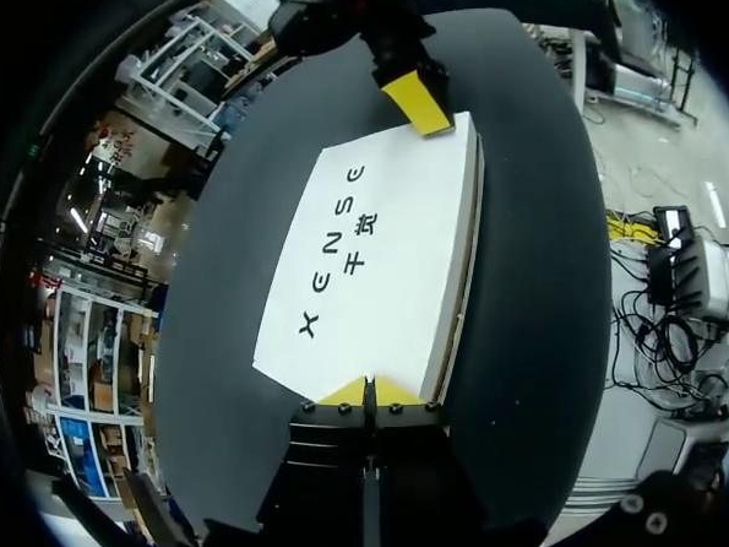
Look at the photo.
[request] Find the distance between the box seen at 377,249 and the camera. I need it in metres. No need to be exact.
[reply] 0.14
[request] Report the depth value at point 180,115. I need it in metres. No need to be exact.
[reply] 1.98
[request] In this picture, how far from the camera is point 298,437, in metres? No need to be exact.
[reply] 0.07
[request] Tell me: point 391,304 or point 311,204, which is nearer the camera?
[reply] point 391,304
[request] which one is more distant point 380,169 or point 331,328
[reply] point 380,169
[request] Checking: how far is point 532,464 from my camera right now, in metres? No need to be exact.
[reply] 0.10
